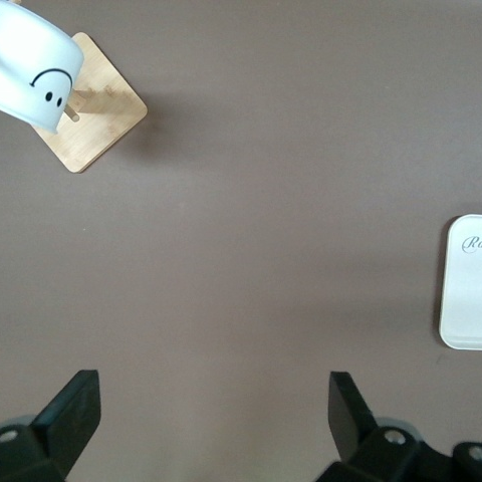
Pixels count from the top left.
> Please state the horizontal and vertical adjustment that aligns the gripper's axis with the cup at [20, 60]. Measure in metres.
Left 0.180 m, up 0.206 m
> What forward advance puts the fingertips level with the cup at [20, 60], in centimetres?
18.8 cm
